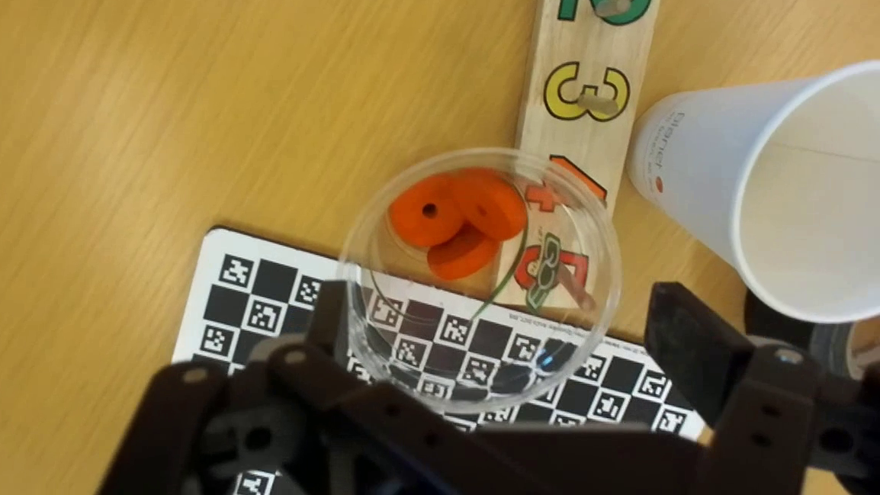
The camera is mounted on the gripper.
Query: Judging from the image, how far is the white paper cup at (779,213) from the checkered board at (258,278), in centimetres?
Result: 24.7
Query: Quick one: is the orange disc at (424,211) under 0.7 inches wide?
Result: Nope.
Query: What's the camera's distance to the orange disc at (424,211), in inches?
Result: 10.6
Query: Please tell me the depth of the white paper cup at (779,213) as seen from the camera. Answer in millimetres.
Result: 252
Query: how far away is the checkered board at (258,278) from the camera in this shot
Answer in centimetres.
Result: 28.5
